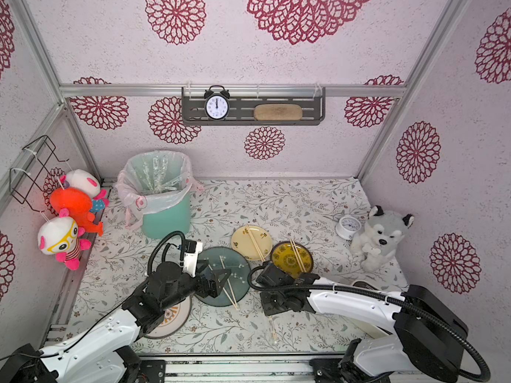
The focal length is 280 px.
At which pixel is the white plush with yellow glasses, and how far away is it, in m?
(60, 235), 0.817 m
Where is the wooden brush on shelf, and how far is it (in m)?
(262, 112), 0.925 m
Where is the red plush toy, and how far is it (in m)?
(70, 202), 0.901 m
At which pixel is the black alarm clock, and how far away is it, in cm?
(217, 98), 91.1 cm
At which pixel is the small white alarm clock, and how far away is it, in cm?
(347, 227), 102.9 cm
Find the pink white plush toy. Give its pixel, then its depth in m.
(76, 178), 0.956 m
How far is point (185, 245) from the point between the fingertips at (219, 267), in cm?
14.8
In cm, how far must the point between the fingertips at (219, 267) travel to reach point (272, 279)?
17.0
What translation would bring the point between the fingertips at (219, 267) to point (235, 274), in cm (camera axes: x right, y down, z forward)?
5.5, 6.0, 15.5
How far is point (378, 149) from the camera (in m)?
1.129
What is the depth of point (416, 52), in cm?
86.4
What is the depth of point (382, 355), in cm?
55.9
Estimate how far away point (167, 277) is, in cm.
60.4
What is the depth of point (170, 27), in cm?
81.6
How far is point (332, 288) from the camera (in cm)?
55.8
